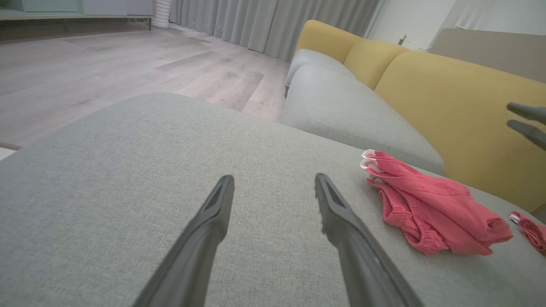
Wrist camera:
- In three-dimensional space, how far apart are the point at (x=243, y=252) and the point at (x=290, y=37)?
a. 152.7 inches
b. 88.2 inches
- a
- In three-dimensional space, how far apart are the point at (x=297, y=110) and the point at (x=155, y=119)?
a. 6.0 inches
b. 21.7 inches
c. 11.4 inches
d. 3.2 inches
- b
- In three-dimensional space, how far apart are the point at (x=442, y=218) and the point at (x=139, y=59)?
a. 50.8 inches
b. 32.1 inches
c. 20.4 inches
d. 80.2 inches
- d
